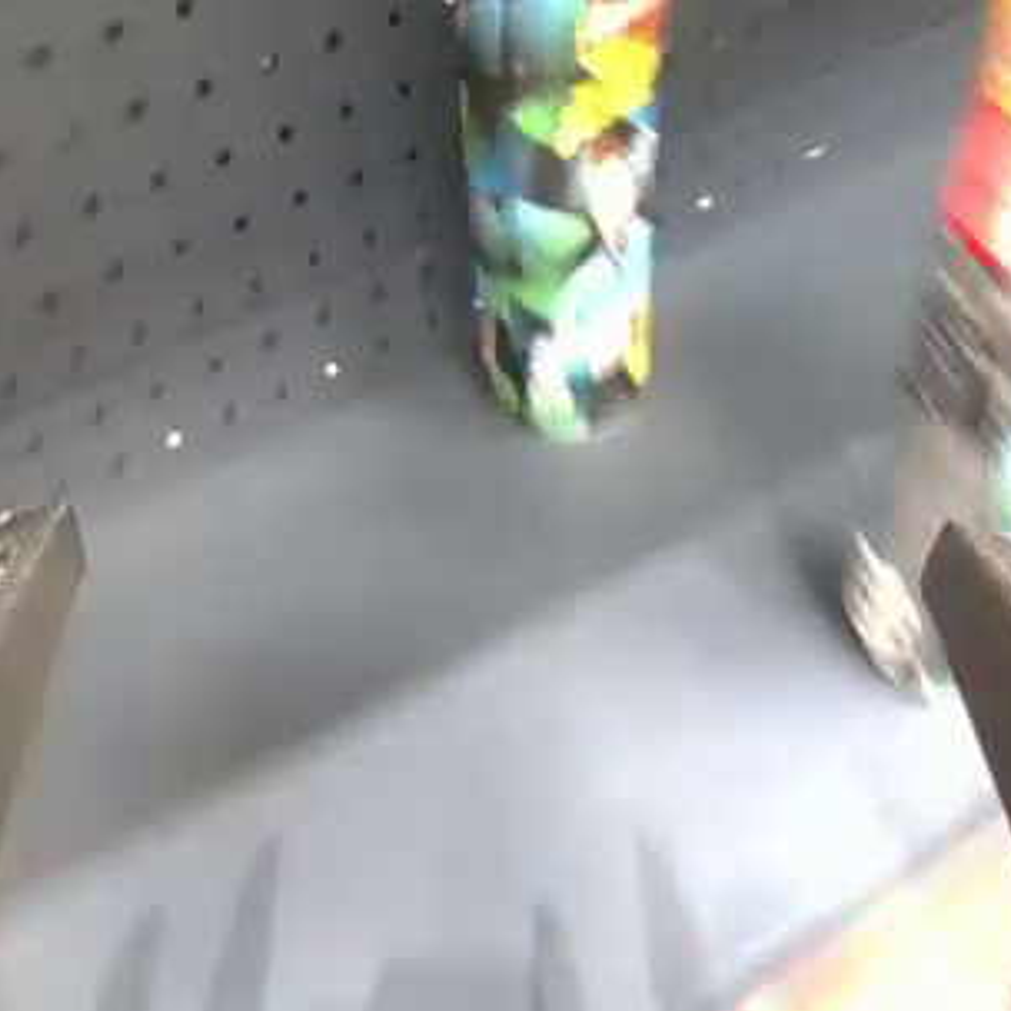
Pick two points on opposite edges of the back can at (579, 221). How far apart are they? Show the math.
Actual size ~ 6.3 cm
Endpoints: (470, 221), (650, 221)
Apparent size = 650 - 470 = 180 px
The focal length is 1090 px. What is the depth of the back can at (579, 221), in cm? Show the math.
Depth = focal length * actual size / apparent size = 1090 * 6.3 / 180 = 38.1 cm
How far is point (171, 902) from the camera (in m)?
0.306
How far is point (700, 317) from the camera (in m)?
0.473
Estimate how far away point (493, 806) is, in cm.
31.9
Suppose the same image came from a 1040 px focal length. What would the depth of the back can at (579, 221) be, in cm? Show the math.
Depth = focal length * actual size / apparent size = 1040 * 6.3 / 180 = 36.4 cm
